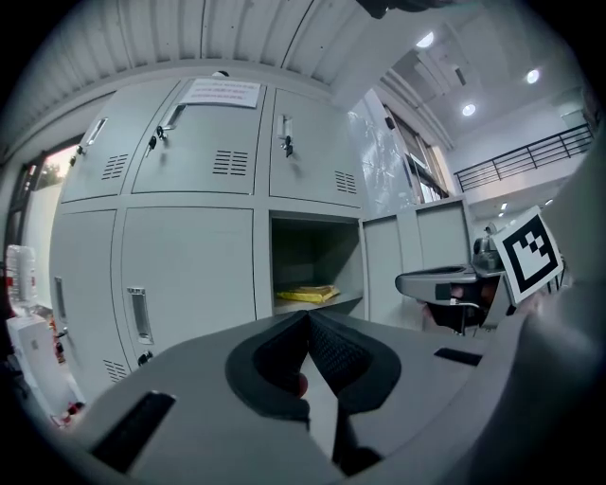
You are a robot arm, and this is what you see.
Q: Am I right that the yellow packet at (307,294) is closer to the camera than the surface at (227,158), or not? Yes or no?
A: no
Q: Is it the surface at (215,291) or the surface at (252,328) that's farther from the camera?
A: surface at (215,291)
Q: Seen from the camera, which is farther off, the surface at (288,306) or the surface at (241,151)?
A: surface at (288,306)
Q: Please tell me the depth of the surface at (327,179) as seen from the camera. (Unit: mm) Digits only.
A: 338
